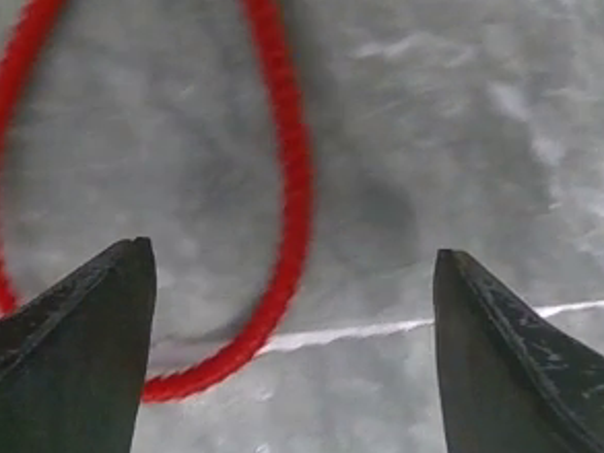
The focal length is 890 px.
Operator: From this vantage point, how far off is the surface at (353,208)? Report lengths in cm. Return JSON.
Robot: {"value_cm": 16.5}
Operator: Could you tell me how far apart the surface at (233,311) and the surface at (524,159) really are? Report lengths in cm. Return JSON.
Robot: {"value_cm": 6.2}
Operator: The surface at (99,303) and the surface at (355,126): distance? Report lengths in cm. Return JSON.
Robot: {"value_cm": 6.2}
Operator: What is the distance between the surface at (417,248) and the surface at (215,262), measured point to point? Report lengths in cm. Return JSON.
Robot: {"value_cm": 3.8}
